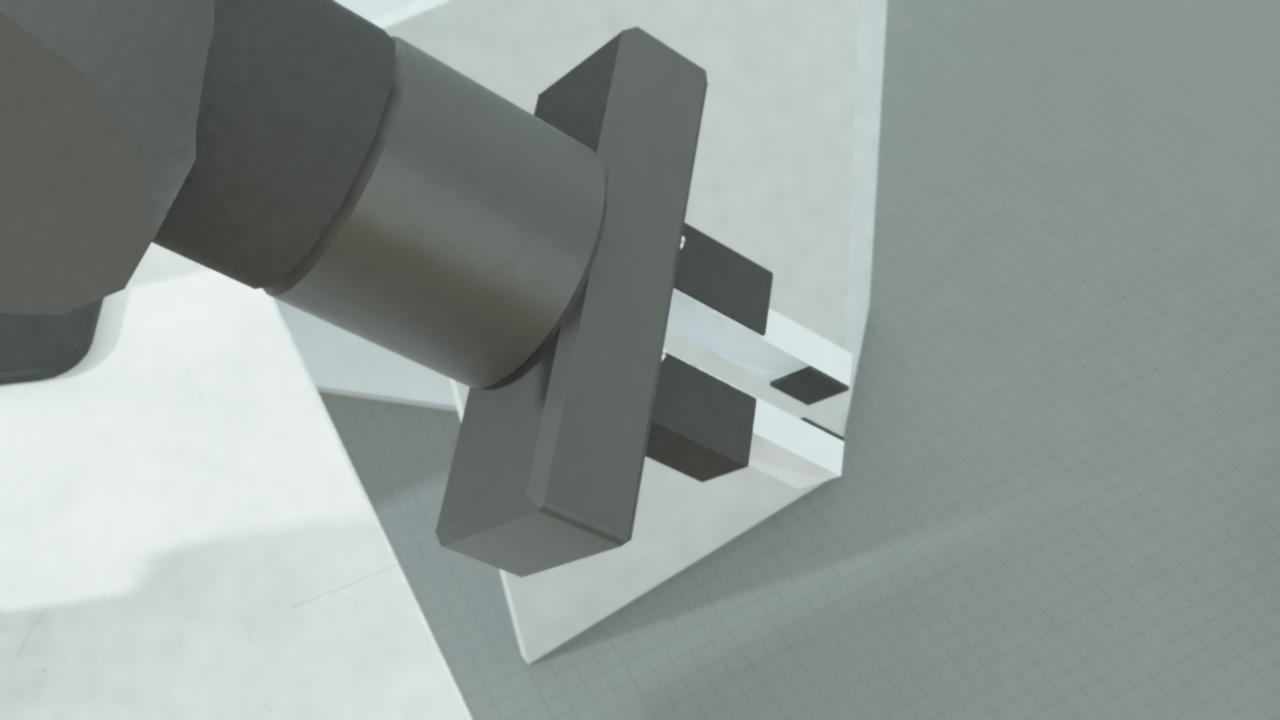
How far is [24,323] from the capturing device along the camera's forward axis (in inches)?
32.57

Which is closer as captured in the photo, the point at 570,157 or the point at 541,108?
the point at 570,157

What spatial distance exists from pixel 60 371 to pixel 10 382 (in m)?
0.028

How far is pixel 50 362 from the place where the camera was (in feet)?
2.638

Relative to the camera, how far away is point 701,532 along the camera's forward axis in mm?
1610

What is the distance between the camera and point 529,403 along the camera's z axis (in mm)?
343

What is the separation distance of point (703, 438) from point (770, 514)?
1313 mm

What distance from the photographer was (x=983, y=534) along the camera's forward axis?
5.378 ft

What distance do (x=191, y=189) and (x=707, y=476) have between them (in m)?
0.162

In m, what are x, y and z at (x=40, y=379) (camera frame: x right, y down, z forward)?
(-0.336, 0.011, 0.805)

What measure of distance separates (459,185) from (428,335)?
0.038 m

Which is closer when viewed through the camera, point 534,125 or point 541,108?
point 534,125

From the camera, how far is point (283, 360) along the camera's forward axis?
2.642ft

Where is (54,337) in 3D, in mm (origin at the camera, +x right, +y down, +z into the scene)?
(-333, -13, 817)

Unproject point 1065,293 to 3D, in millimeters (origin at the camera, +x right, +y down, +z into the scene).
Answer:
(559, -87, 1885)

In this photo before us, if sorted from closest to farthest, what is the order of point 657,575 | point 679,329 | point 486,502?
point 486,502
point 679,329
point 657,575

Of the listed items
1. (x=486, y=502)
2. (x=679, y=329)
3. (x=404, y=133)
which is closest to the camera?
(x=404, y=133)

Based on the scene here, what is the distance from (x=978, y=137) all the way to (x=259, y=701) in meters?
1.673

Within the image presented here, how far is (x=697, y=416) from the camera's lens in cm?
38.0

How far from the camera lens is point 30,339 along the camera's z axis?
818 mm

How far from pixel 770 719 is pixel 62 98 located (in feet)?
4.378

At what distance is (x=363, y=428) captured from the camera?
1820 mm

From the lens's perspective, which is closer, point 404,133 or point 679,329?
point 404,133
